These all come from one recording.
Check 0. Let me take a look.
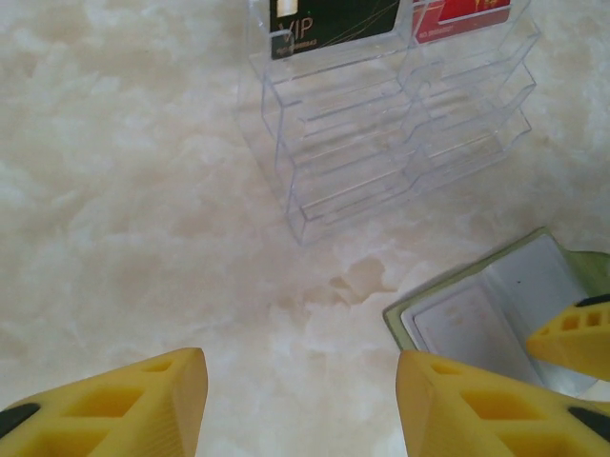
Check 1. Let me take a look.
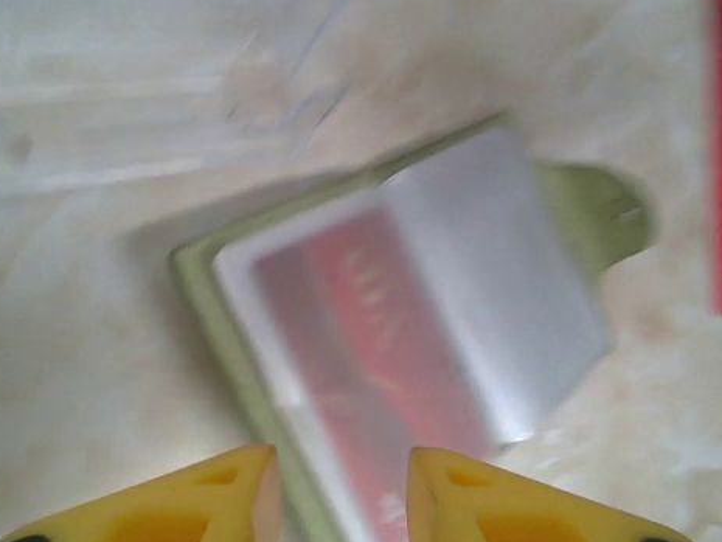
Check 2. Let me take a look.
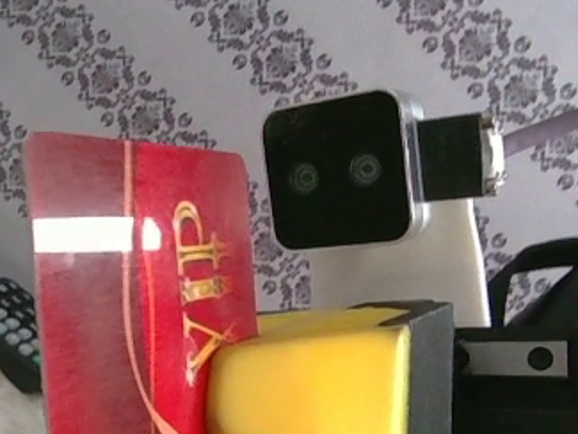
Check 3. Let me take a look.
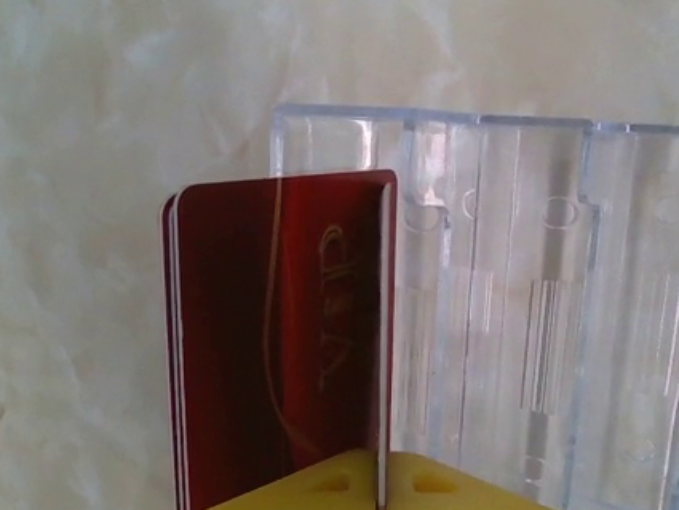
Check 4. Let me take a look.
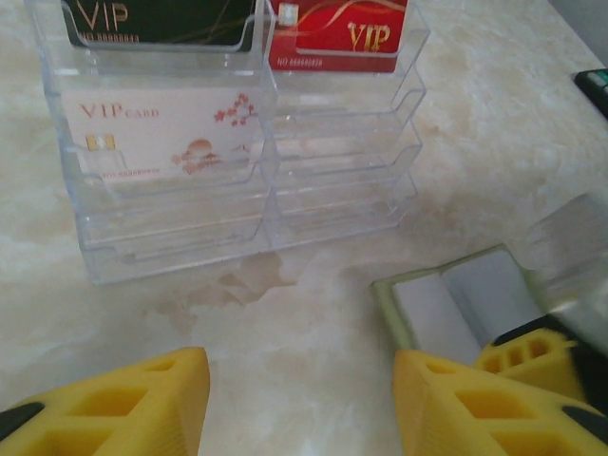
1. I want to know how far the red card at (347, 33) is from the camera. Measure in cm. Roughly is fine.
Approx. 20 cm.
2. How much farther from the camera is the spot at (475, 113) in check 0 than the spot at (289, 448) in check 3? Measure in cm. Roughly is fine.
22 cm.
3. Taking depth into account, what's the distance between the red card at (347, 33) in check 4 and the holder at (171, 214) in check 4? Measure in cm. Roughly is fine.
Approx. 14 cm.
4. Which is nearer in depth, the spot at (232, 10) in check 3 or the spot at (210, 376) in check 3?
The spot at (210, 376) in check 3.
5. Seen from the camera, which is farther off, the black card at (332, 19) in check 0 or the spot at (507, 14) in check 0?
The spot at (507, 14) in check 0.
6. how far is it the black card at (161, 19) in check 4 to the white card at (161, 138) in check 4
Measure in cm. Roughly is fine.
Approx. 5 cm.
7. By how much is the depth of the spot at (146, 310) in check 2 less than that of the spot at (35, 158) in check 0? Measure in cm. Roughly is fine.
13 cm.
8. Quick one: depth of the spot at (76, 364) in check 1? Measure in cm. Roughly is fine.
Approx. 14 cm.
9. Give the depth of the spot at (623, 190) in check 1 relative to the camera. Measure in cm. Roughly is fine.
Approx. 24 cm.
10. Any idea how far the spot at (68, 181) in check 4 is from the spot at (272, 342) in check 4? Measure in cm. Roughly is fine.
Approx. 14 cm.
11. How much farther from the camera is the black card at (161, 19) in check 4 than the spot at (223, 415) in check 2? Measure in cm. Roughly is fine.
6 cm.
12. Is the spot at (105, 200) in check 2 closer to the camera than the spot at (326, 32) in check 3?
Yep.
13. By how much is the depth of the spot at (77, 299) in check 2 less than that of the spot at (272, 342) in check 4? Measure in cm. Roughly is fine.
12 cm.
